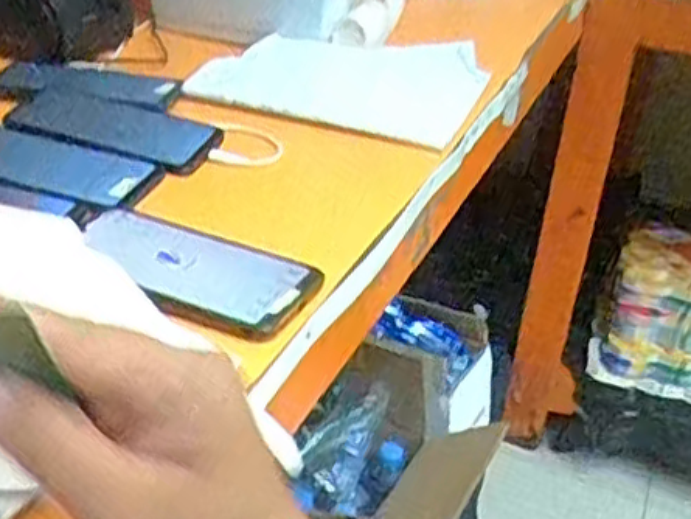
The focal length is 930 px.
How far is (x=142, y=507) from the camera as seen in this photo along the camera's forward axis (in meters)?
0.242

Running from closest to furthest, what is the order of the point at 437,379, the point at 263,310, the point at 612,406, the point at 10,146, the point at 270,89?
the point at 263,310
the point at 10,146
the point at 270,89
the point at 437,379
the point at 612,406

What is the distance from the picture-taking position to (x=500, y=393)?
1.516 meters

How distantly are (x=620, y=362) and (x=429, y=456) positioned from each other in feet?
1.691

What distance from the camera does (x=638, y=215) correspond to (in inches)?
60.61

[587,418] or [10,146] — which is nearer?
[10,146]

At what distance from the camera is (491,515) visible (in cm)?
156.1

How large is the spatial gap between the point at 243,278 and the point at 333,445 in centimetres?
60.0

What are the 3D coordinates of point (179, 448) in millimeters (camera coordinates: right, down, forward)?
(-45, 51, 250)

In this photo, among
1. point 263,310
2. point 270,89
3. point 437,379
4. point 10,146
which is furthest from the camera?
point 437,379

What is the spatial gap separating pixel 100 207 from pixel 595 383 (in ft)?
3.642

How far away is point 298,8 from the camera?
949mm

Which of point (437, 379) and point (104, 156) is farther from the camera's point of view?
point (437, 379)

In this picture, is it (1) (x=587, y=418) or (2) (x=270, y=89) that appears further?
(1) (x=587, y=418)

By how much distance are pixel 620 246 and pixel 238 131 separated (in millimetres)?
983

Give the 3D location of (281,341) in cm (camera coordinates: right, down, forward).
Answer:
(-3.7, 4.7, 53.5)

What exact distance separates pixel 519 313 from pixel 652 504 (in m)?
0.455

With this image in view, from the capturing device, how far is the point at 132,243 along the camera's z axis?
59.8 cm

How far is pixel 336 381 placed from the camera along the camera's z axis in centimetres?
110.2

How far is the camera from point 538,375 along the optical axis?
150.1 cm

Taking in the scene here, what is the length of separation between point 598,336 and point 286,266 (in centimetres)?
109.5

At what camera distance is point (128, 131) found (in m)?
0.737

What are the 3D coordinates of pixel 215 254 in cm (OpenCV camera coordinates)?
(-8.3, -0.3, 58.6)
